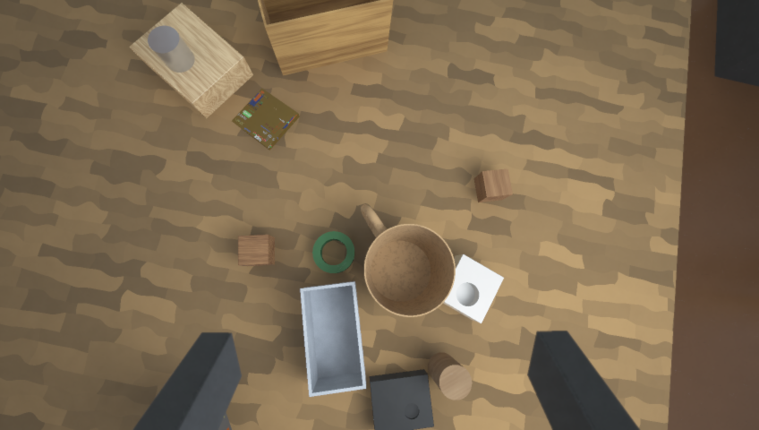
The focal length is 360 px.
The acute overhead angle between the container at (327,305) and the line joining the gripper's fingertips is 83 deg.
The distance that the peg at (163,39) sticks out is 1.5 inches.
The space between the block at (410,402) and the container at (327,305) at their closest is 0.2 inches.
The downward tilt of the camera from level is 80 deg.
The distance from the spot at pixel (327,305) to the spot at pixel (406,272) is 4.2 inches.
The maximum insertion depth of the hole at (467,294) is 0.7 inches.
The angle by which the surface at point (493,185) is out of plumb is 90 deg.
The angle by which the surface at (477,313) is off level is 1 deg.
